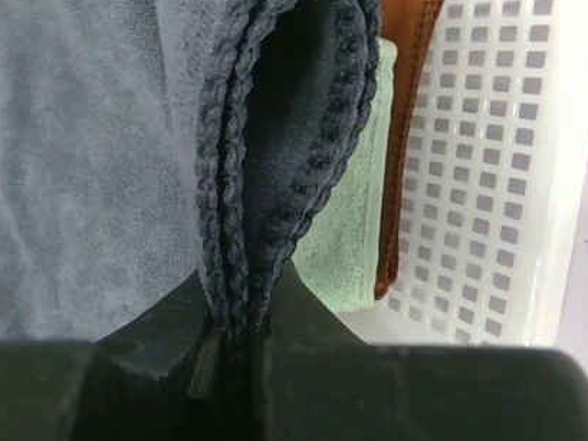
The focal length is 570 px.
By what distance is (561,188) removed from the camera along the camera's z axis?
22.7 cm

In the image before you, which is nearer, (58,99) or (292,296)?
(292,296)

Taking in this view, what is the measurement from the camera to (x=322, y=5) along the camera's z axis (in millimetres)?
87

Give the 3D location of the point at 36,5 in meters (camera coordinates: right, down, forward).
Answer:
(-0.085, -0.071, 0.177)

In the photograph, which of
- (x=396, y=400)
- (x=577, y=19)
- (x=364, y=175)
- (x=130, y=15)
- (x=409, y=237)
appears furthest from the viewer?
(x=409, y=237)

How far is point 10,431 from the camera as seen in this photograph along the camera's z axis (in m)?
0.03

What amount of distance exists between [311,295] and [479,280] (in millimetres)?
175

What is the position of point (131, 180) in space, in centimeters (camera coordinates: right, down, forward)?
(-5.6, -1.4, 19.1)

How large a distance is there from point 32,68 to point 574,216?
21.2 centimetres

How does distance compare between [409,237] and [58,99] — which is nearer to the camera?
[58,99]

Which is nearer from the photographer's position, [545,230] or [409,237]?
[545,230]

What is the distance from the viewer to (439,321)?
0.28 m

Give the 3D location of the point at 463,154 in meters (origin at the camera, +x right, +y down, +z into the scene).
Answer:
(0.077, -0.030, 0.258)

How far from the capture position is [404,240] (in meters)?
0.29

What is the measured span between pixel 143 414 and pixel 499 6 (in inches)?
9.41

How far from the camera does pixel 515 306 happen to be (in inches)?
9.56

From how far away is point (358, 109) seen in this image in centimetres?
9.9

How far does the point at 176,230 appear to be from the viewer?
194mm

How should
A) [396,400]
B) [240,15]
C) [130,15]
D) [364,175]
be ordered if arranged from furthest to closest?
[364,175] > [130,15] > [240,15] > [396,400]

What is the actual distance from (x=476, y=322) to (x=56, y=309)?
0.17 meters

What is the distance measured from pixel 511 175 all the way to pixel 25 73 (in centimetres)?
19.2

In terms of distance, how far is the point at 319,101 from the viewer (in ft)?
0.32

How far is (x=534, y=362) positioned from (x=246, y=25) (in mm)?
60
